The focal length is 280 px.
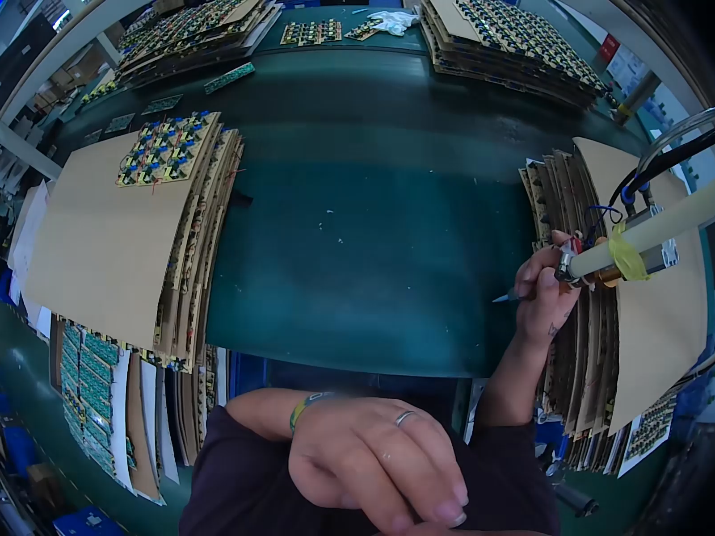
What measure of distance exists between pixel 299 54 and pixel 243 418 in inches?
31.42

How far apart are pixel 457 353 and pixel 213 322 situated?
0.390m

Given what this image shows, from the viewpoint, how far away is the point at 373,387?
0.483 m

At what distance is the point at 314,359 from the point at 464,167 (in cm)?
41.9

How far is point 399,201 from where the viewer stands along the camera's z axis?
17.25 inches

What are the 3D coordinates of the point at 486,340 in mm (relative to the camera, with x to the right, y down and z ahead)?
(203, 113, 387)

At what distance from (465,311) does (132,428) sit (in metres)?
0.790

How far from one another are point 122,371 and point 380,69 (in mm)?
955

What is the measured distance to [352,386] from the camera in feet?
1.577

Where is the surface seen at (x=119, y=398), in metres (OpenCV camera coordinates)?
(-0.558, 0.321, 0.413)

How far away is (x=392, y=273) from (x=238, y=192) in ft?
0.997

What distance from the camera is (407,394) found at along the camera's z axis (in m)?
0.470

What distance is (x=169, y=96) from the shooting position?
525 millimetres

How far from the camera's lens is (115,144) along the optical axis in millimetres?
678

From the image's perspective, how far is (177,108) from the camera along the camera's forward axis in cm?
51.6

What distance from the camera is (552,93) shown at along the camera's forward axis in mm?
491

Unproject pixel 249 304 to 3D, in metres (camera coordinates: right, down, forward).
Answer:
(-0.170, 0.058, 0.410)

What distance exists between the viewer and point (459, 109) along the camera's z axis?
0.507 metres
